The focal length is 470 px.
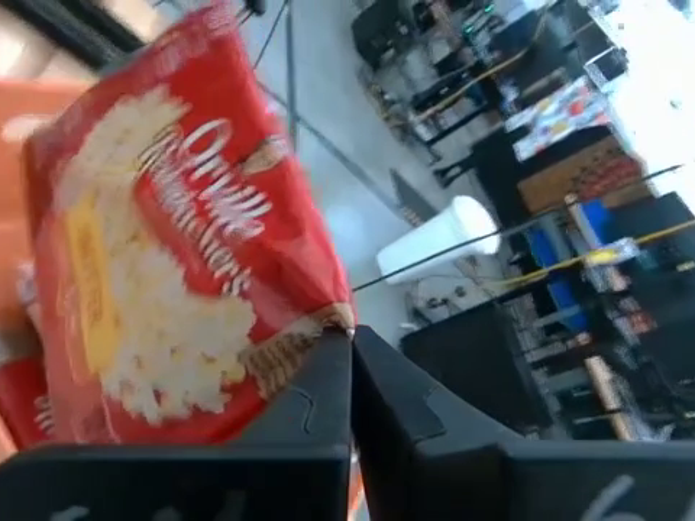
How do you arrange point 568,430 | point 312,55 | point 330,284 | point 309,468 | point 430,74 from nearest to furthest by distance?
point 309,468 < point 330,284 < point 568,430 < point 312,55 < point 430,74

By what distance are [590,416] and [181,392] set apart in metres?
2.51

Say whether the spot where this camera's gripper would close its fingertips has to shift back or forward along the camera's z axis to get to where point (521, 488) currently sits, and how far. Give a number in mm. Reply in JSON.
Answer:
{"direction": "back", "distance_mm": 71}

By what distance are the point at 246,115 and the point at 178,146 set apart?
2.4 cm

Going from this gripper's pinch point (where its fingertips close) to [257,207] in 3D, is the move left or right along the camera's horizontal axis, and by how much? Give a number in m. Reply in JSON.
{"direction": "left", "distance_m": 0.024}

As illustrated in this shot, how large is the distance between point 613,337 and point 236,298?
9.604 feet

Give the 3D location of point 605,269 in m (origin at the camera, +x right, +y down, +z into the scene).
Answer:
(1.474, 0.055, 2.797)

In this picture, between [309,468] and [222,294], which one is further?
[222,294]

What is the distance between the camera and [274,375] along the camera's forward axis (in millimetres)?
108

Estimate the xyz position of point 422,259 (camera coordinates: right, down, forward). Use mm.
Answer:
(416, -3, 2701)

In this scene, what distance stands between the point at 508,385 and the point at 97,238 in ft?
7.32

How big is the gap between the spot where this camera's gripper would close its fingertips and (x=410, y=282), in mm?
3071

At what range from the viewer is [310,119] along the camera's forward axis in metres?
2.96

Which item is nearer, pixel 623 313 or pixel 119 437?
pixel 119 437

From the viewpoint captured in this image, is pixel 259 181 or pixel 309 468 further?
pixel 259 181

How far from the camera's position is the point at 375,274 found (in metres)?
2.76

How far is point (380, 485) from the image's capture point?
0.08 metres

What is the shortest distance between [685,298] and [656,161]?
2.14 meters

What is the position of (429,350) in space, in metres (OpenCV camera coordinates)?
(0.423, 0.475, 2.497)

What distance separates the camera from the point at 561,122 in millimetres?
4426

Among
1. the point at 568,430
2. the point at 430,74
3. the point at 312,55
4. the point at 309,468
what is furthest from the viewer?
the point at 430,74

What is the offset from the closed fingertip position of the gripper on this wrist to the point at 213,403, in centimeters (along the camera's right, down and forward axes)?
(-3.5, 1.6, 0.4)

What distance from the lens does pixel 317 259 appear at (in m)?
0.11

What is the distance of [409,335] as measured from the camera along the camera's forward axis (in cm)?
269.6

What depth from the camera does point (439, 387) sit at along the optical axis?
2.99 inches

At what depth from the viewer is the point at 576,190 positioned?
14.452 ft

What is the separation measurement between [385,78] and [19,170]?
4.64 meters
